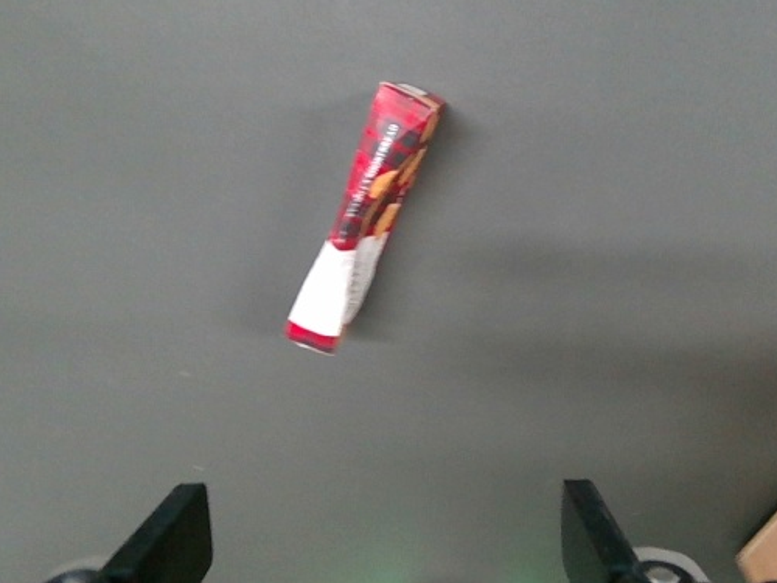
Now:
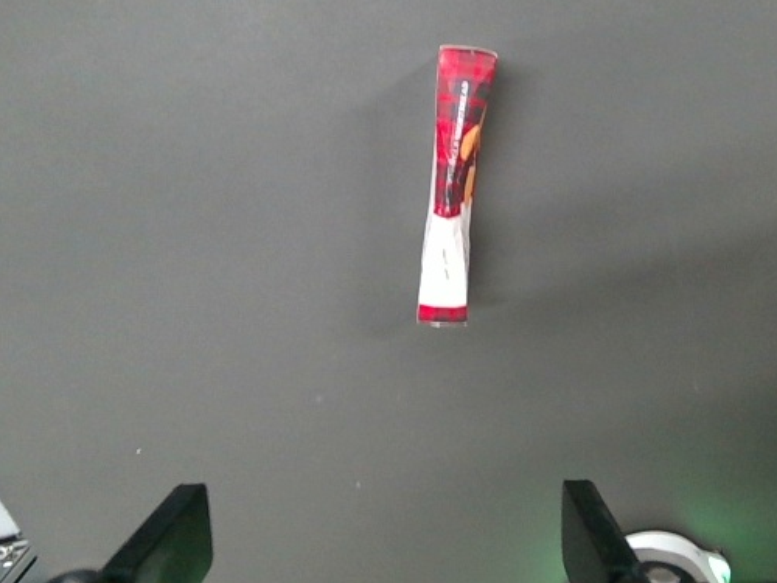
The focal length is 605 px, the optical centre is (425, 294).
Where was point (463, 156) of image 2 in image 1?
[373, 195]
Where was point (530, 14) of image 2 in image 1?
[497, 77]
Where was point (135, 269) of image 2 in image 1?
[38, 188]
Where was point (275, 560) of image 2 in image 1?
[96, 514]
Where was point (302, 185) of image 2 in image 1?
[227, 163]
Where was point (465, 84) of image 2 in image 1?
[394, 127]
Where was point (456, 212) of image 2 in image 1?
[350, 246]
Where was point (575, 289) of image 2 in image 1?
[463, 352]
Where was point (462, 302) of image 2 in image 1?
[333, 332]
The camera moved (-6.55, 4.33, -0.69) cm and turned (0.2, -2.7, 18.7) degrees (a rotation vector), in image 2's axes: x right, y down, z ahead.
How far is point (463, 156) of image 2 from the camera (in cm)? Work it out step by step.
Match in image 1: (373, 195)
Lens distortion: small
With the camera's turn undone = (373, 195) rotated by (-0.2, 2.7, -18.7) degrees = (373, 215)
Shift in x = 373 - 463 = -90 px
Pixels from centre = 373 - 425 = -52 px
Depth = (focal length × move right - pixels from centre × move ahead) / shift = (605 × (-6.55) - (-52) × (-0.69)) / (-90) = (-3962.75 - 35.88) / (-90) = -3998.63 / (-90) = 44.4 cm
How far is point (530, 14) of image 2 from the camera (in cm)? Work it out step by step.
Match in image 1: (497, 77)
Lens distortion: small
With the camera's turn undone = (497, 77) rotated by (-0.2, 2.7, -18.7) degrees = (452, 62)
Shift in x = 452 - 530 = -78 px
Pixels from centre = 452 - 425 = 27 px
Depth = (focal length × move right - pixels from centre × move ahead) / shift = (605 × (-6.55) - 27 × (-0.69)) / (-78) = (-3962.75 - (-18.63)) / (-78) = -3944.12 / (-78) = 50.6 cm
